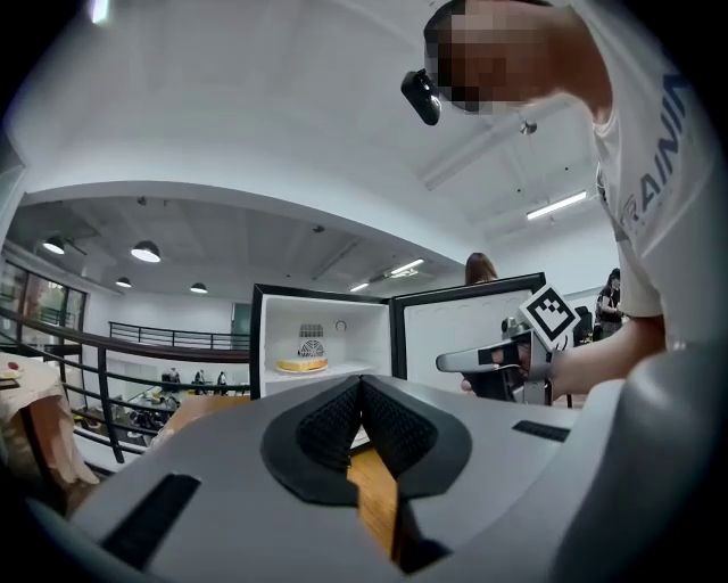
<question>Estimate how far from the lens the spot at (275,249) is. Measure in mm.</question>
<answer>Around 3564 millimetres</answer>
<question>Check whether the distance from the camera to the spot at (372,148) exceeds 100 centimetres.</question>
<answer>Yes</answer>
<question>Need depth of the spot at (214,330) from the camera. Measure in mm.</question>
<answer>Around 4204 millimetres</answer>
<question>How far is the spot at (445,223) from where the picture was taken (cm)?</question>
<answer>Around 271.7 centimetres</answer>
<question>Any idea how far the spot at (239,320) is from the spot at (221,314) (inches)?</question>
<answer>Around 23.2 inches</answer>
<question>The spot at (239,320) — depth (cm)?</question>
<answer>Around 472.2 centimetres</answer>
